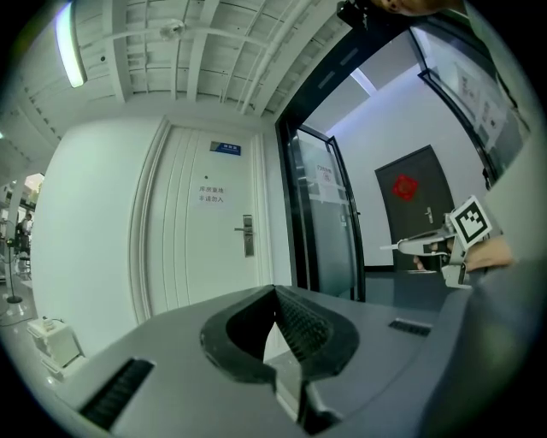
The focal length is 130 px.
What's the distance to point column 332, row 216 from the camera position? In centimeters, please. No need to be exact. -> 133
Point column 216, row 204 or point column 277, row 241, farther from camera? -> point column 277, row 241
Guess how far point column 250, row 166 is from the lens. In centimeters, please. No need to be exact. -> 123
